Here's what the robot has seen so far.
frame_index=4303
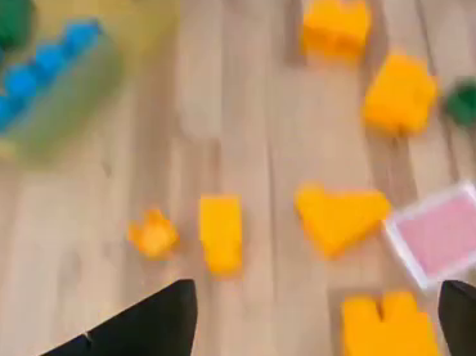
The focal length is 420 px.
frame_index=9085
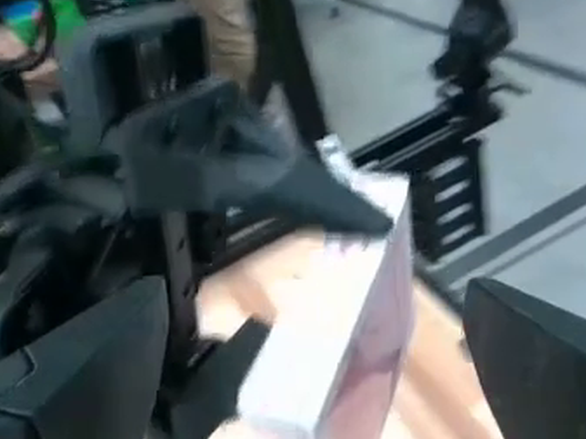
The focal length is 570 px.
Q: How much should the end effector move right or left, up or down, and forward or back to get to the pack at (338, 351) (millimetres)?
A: The pack at (338, 351) is 5 millimetres right, 21 millimetres down and 15 millimetres forward.
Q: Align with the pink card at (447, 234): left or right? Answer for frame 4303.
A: Going by the photo, right.
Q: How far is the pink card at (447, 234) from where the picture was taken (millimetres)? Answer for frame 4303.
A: Approximately 349 millimetres.
